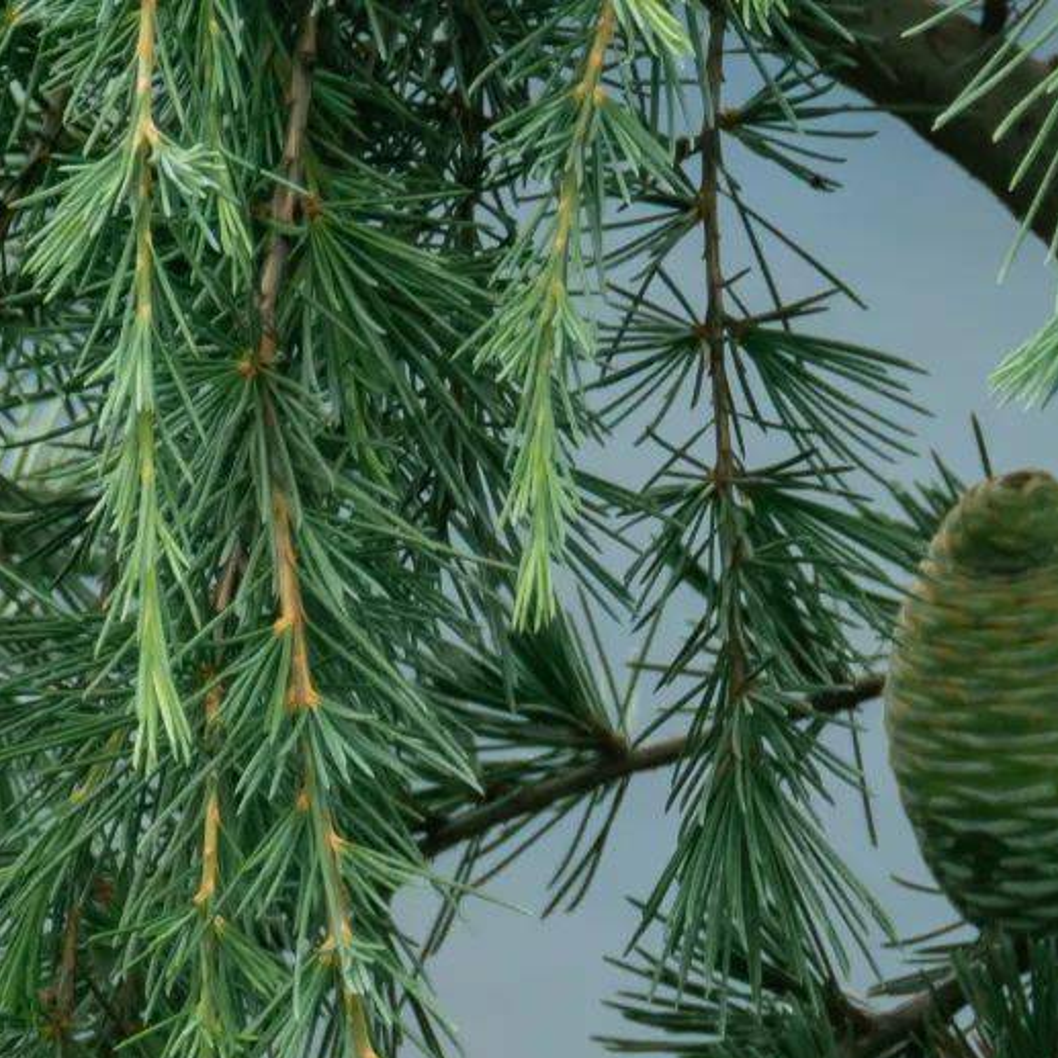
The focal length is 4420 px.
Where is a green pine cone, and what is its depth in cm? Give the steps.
Pixel: (1024, 711)
Edges: (1001, 475), (1042, 926)
Apparent size = √((1042 - 1001)² + (926 - 475)²) = 453 px
Physical size ≈ 9.0 cm
Depth = focal length · physical size / apparent size = 4420 · 9.0 / 453 = 87.8 cm
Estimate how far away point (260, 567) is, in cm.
78.2
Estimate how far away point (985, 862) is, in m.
0.890
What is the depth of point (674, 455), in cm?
89.4
